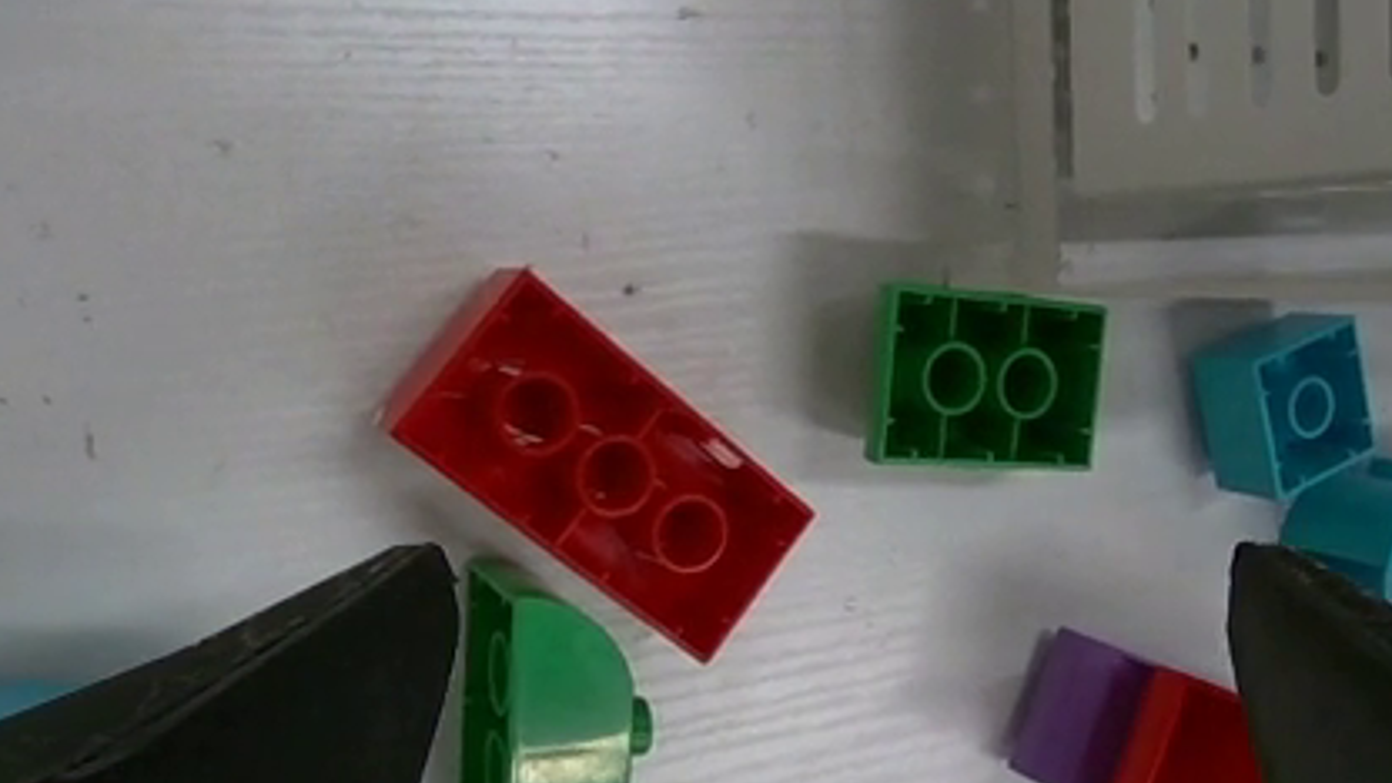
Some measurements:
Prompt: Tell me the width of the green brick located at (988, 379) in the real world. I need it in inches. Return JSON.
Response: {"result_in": 1.2}

